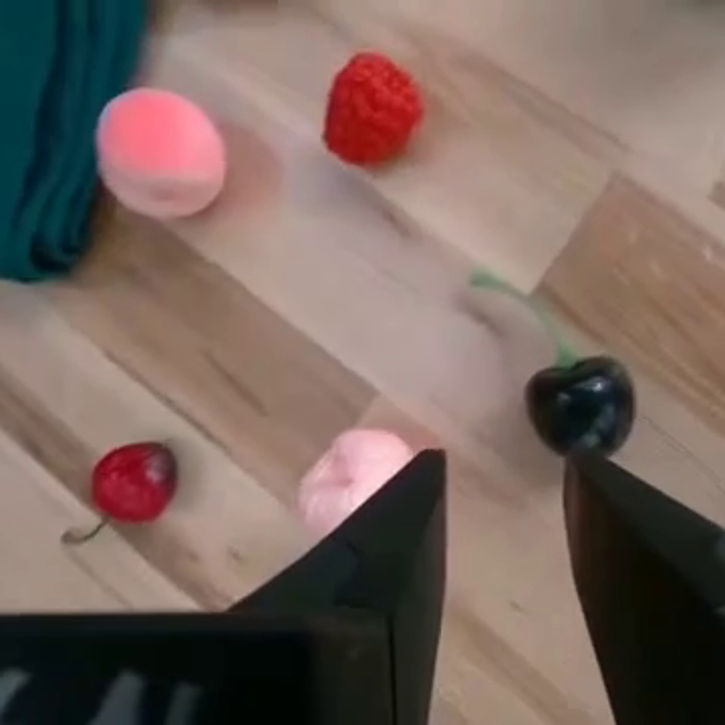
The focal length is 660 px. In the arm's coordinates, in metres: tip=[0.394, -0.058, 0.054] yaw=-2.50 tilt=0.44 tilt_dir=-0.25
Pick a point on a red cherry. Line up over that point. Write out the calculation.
Red cherry: pixel (133, 480)
Going straight down, the gripper lands at: (552, 438)
Gap right in the picture ≈ -0.116 m
Gap up in the picture ≈ -0.016 m
Picture right, in the arm's axes = (cos(yaw), sin(yaw)) = (cos(-2.50), sin(-2.50)) = (-0.801, -0.598)
Picture up, in the arm's axes = (-sin(yaw), cos(yaw)) = (0.598, -0.801)
Move = gap right × picture right + gap up × picture up = -0.116 × (-0.801, -0.598) + (-0.016) × (0.598, -0.801) = (0.083, 0.082) m
Target = tip + move = (0.394, -0.058) + (0.083, 0.082) = (0.477, 0.024) m
Distance to move = √(0.083² + 0.082²) = 0.117 m
Already lined up (within 0.02 m)? 0.117 ≥ 0.02, so no
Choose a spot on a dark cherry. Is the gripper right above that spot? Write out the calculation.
Dark cherry: pixel (581, 405)
Going straight down, the gripper lands at: (552, 438)
Gap right in the picture ≈ 0.007 m
Gap up in the picture ≈ 0.007 m
Picture right, in the arm's axes = (cos(yaw), sin(yaw)) = (cos(-2.50), sin(-2.50)) = (-0.801, -0.598)
Picture up, in the arm's axes = (-sin(yaw), cos(yaw)) = (0.598, -0.801)
Move = gap right × picture right + gap up × picture up = 0.007 × (-0.801, -0.598) + 0.007 × (0.598, -0.801) = (-0.001, -0.010) m
Target = tip + move = (0.394, -0.058) + (-0.001, -0.010) = (0.393, -0.068) m
Distance to move = √((-0.001)² + (-0.010)²) = 0.010 m
Lined up (within 0.02 m)? 0.010 < 0.02, so yes
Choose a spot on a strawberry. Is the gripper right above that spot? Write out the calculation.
Strawberry: pixel (373, 105)
Going straight down, the gripper lands at: (552, 438)
Gap right in the picture ≈ -0.041 m
Gap up in the picture ≈ 0.078 m
Picture right, in the arm's axes = (cos(yaw), sin(yaw)) = (cos(-2.50), sin(-2.50)) = (-0.801, -0.598)
Picture up, in the arm's axes = (-sin(yaw), cos(yaw)) = (0.598, -0.801)
Move = gap right × picture right + gap up × picture up = -0.041 × (-0.801, -0.598) + 0.078 × (0.598, -0.801) = (0.079, -0.038) m
Target = tip + move = (0.394, -0.058) + (0.079, -0.038) = (0.473, -0.096) m
Distance to move = √(0.079² + (-0.038)²) = 0.088 m
Lined up (within 0.02 m)? 0.088 ≥ 0.02, so no
